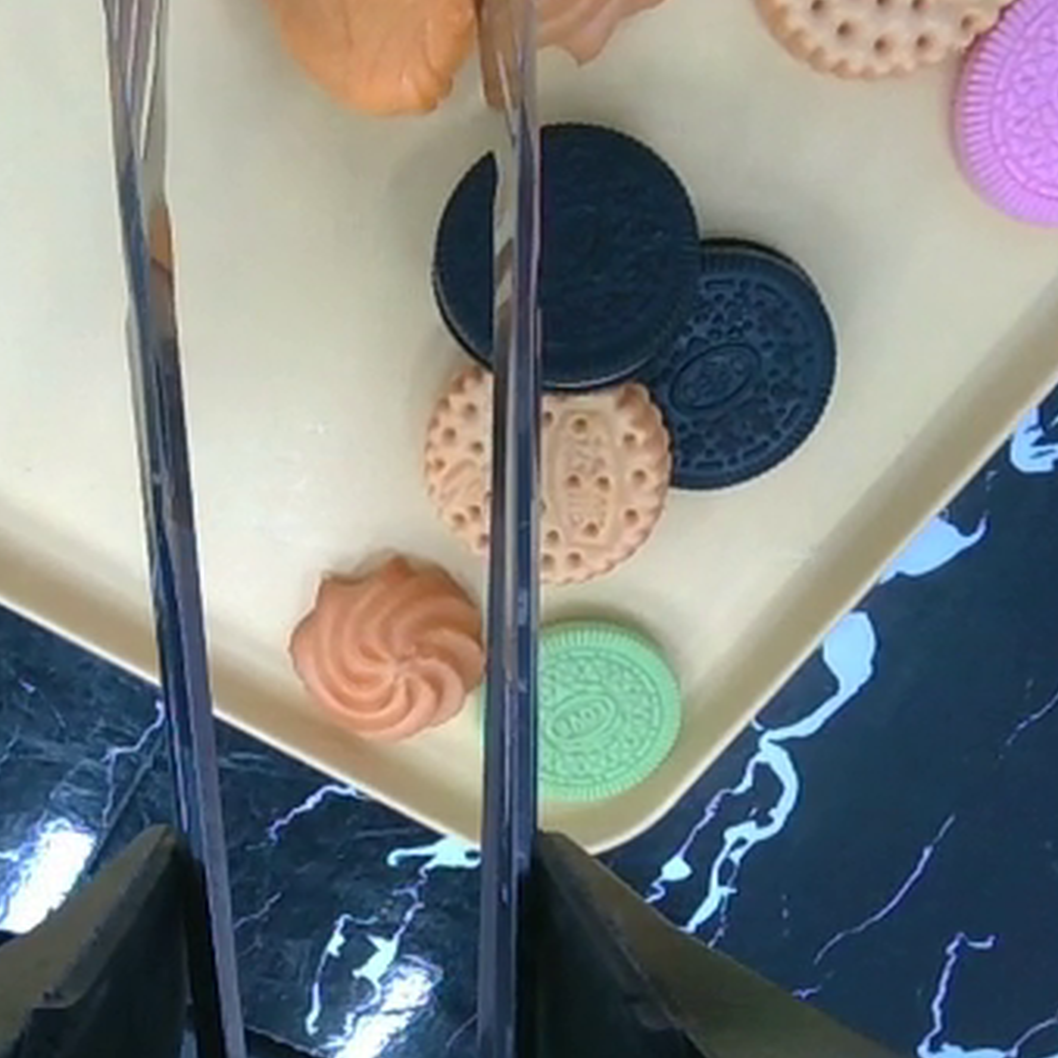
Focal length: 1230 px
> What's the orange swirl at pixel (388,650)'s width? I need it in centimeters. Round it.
4 cm
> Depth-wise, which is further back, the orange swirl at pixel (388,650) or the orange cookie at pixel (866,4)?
the orange swirl
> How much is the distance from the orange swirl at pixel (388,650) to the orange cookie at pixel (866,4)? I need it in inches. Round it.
6 in
